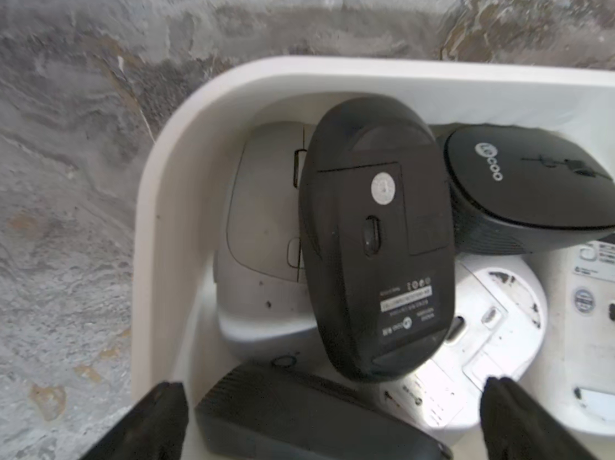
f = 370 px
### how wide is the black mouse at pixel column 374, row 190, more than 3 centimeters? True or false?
True

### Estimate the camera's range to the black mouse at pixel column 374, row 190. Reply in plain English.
The black mouse at pixel column 374, row 190 sits about 12.5 centimeters away.

